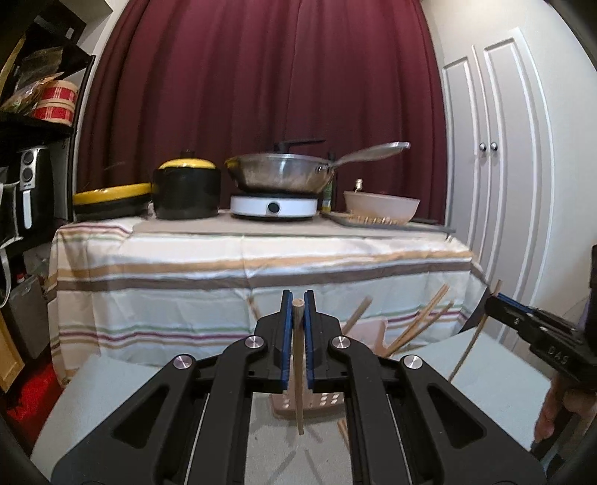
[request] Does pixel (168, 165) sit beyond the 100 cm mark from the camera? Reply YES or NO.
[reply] NO.
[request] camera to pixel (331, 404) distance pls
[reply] 29.2 cm.
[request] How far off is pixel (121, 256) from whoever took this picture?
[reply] 39.5 cm.
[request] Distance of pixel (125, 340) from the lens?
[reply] 40.8 cm.
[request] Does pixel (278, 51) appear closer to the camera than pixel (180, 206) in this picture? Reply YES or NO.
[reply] NO.
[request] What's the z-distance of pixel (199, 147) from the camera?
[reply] 87.0 cm.
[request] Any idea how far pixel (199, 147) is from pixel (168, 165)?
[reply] 41.1 cm.
